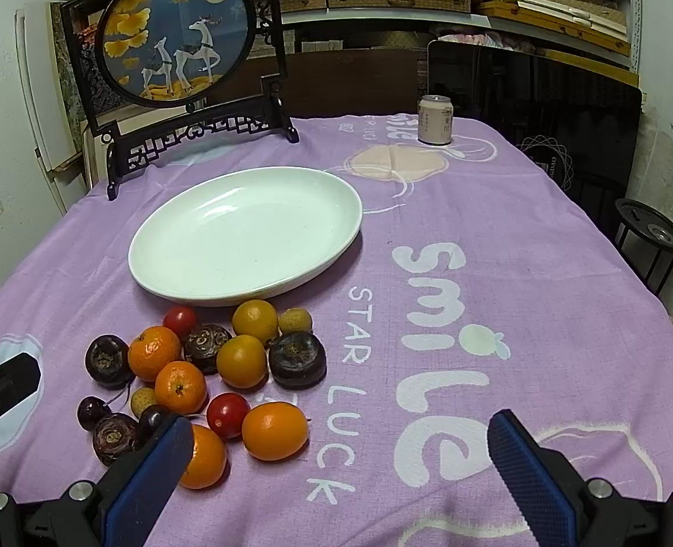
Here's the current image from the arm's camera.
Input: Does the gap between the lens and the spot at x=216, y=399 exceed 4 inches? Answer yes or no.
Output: Yes
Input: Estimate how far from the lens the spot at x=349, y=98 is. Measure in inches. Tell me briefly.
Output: Close to 48.2 inches.
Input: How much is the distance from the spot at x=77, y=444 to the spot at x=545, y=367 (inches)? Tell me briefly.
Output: ~14.4 inches
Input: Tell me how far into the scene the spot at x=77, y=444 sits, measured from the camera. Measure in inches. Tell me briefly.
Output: Approximately 7.6 inches.
